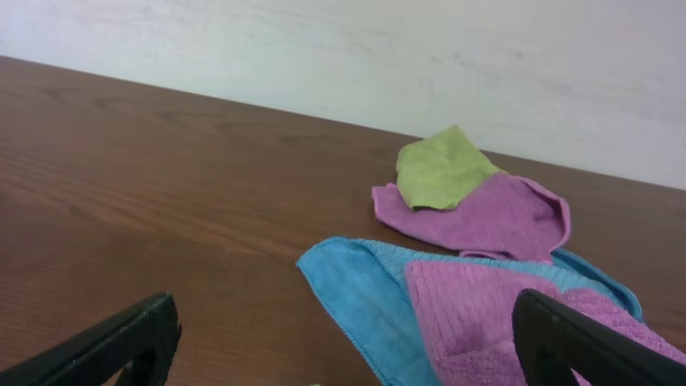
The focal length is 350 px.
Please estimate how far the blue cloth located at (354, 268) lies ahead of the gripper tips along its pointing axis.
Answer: 19.3 centimetres
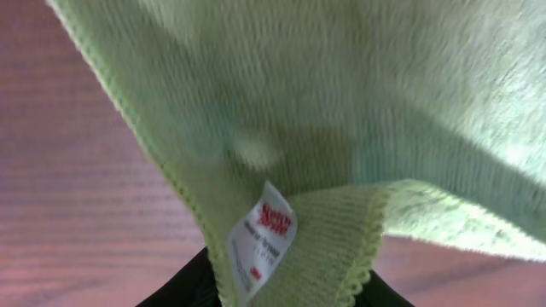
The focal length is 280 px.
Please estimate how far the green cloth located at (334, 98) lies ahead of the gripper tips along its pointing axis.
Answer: 1.4 centimetres
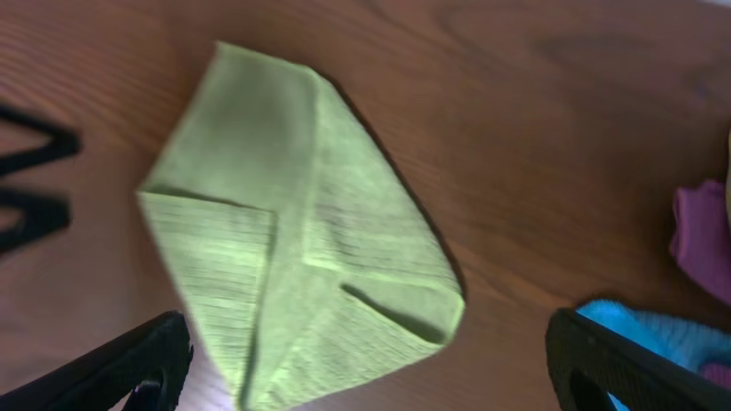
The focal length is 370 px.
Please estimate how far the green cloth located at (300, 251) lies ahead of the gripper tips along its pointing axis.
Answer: 20.5 centimetres
